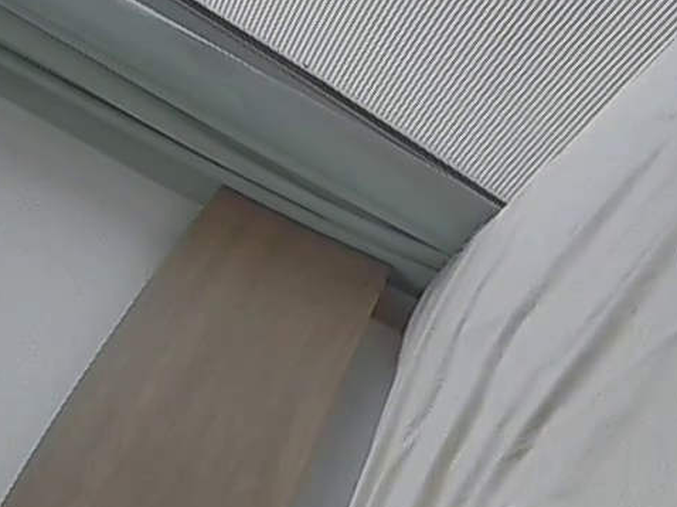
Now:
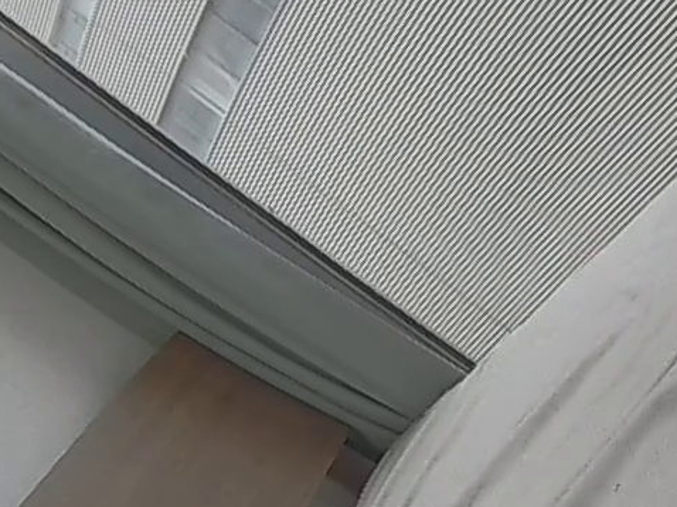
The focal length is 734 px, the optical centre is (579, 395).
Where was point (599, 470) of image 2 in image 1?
[664, 246]
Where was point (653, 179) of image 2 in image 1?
[673, 18]
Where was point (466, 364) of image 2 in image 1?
[497, 199]
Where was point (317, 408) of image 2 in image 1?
[362, 250]
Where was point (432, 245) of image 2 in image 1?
[465, 88]
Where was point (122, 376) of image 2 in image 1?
[175, 231]
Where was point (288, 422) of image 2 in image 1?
[334, 263]
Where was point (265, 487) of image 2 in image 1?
[321, 323]
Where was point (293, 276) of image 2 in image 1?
[336, 123]
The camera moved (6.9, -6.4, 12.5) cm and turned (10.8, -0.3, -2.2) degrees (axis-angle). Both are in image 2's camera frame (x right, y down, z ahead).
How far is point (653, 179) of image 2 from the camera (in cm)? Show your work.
Match in image 1: (673, 18)
Lens distortion: too large to triangulate
Depth by eye: about 109.9 cm
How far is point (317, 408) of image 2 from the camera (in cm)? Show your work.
Match in image 1: (362, 250)
Lens distortion: too large to triangulate
Depth by eye: about 137.7 cm
